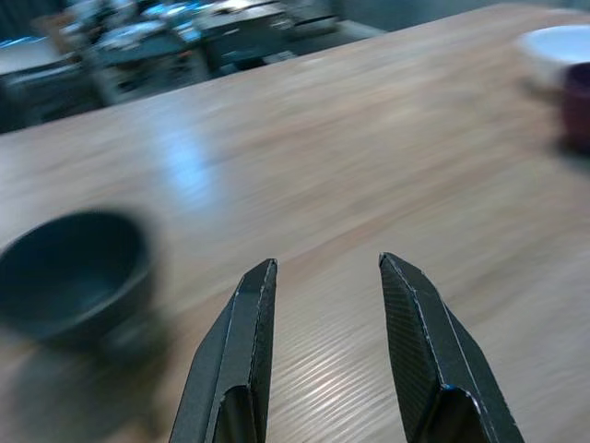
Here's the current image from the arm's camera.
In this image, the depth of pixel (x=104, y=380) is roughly 222 mm.
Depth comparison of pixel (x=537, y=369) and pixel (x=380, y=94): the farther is pixel (x=380, y=94).
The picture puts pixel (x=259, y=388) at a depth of 72 mm.
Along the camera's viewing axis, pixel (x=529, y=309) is 231 mm out.
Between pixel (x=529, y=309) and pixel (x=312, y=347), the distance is 137 mm.
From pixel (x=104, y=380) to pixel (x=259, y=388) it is 194 mm.
